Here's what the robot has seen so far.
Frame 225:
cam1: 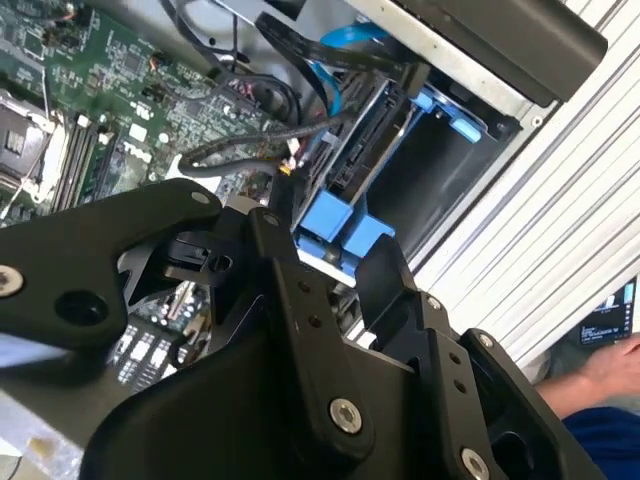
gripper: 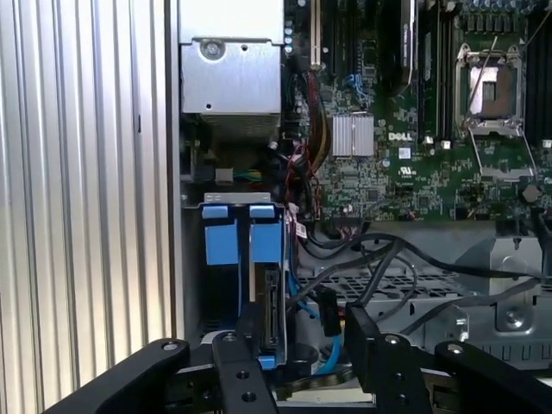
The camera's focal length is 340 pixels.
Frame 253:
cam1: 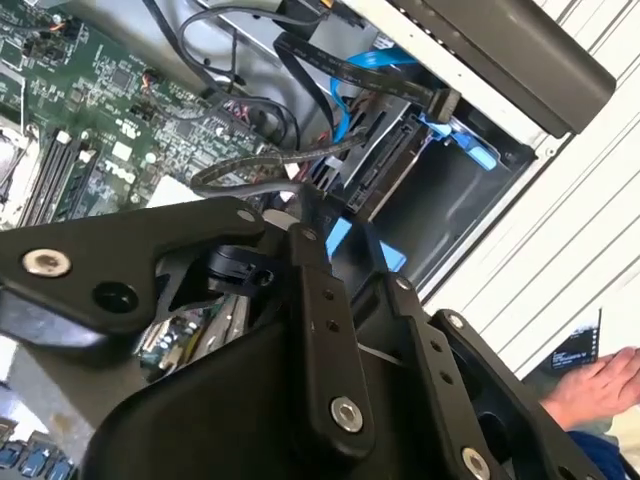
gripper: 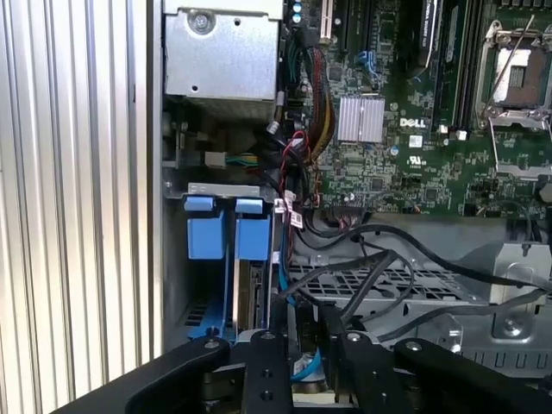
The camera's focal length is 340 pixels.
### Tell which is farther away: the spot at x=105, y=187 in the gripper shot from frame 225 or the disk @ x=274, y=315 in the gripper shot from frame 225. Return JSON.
{"answer": "spot at x=105, y=187 in the gripper shot from frame 225"}

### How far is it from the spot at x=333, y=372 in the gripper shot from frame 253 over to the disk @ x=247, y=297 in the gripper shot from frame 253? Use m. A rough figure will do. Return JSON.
{"answer_m": 0.13}

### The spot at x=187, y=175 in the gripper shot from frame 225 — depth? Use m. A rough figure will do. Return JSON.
{"answer_m": 0.23}

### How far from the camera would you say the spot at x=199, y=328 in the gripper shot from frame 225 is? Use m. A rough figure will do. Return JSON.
{"answer_m": 0.29}

